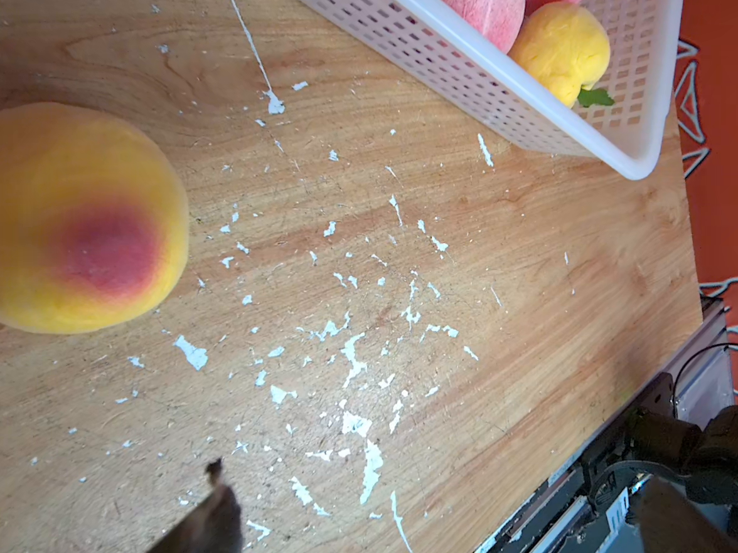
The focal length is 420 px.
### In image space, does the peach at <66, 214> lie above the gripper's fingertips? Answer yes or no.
Yes

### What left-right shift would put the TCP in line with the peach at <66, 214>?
Left by 11.6 centimetres

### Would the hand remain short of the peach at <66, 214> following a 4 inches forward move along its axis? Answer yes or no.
No

